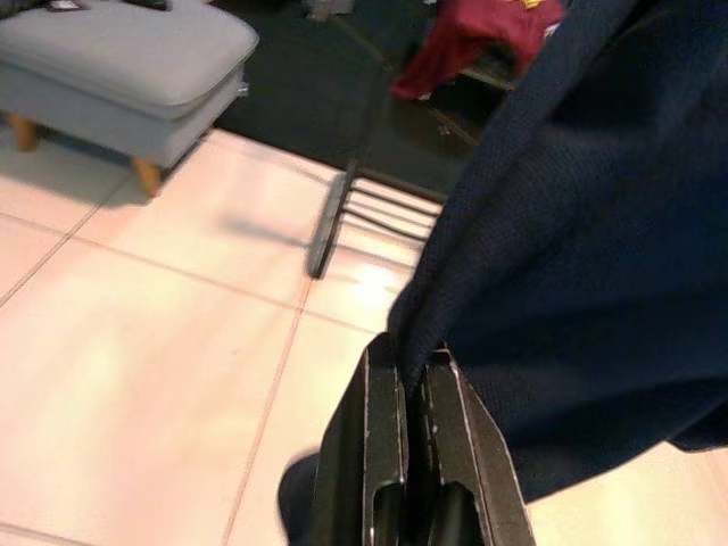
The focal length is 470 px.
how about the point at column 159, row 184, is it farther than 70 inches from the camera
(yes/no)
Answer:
no
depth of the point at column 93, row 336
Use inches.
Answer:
32.2 inches
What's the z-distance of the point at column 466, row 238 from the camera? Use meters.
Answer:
0.077 meters
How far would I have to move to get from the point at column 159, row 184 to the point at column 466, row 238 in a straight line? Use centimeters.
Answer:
115.7 centimeters
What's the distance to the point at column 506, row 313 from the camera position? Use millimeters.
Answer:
101 millimeters
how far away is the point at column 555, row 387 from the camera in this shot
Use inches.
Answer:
4.4 inches
